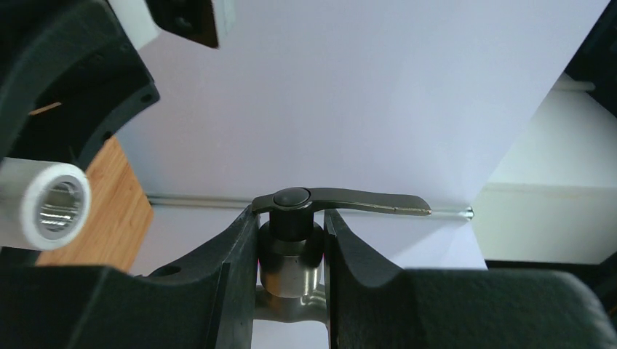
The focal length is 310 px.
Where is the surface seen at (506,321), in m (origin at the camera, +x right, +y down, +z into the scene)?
(0.021, 0.015, 0.032)

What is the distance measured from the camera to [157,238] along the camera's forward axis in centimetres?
85.3

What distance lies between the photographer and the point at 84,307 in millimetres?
32

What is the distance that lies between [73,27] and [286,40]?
19.68 inches

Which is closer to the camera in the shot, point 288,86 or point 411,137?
point 288,86

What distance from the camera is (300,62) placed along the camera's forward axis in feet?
2.018

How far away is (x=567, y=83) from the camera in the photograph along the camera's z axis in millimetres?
1584

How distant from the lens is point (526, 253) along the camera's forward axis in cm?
142.1

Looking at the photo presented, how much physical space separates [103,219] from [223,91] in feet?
1.241

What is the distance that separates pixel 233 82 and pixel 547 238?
1465 mm

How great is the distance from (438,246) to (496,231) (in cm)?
66.0

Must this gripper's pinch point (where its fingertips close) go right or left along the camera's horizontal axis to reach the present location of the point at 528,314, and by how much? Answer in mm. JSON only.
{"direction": "right", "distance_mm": 30}

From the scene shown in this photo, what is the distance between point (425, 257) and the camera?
2.673ft

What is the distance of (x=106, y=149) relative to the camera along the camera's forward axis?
2.203 feet

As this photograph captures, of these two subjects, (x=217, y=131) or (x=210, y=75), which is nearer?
(x=210, y=75)

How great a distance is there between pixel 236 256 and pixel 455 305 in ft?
0.214

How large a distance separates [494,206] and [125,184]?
1261 mm

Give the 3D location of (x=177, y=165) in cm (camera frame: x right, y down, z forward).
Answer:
(-34.1, -1.9, 82.8)

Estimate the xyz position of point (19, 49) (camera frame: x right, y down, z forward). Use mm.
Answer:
(-106, -46, 115)

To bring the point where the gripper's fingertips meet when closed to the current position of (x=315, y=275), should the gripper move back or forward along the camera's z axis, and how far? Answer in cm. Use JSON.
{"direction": "back", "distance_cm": 11.5}

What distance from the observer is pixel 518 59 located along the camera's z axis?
1.956ft

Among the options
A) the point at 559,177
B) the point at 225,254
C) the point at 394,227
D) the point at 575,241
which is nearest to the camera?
the point at 225,254

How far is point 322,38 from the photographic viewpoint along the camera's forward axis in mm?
580

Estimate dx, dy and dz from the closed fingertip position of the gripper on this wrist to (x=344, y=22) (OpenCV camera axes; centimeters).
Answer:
(7.6, -29.0, 41.0)

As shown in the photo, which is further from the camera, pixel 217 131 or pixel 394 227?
pixel 394 227

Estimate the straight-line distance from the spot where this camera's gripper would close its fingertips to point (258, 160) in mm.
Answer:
668

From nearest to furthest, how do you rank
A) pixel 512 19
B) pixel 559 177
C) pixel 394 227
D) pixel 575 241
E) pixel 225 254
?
pixel 225 254 → pixel 512 19 → pixel 394 227 → pixel 559 177 → pixel 575 241
